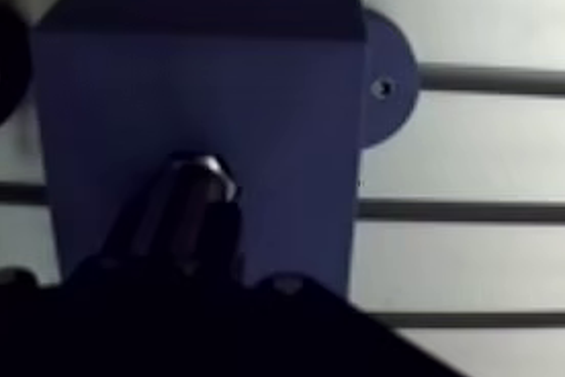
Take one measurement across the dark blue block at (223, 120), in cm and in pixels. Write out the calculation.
True size ≈ 7.3 cm
Endpoints: (39, 115), (360, 125)
Size in pixels = √((360 - 39)² + (125 - 115)²) = 321 px
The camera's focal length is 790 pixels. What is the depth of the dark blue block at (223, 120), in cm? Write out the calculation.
Distance from the camera = focal length · true size / size in pixels = 790 · 7.3 / 321 = 18.0 cm
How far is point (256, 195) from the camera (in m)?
0.181
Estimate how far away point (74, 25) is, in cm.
16.5
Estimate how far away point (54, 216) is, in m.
0.182
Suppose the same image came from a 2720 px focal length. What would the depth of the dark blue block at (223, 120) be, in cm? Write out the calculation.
Distance from the camera = focal length · true size / size in pixels = 2720 · 7.3 / 321 = 61.9 cm
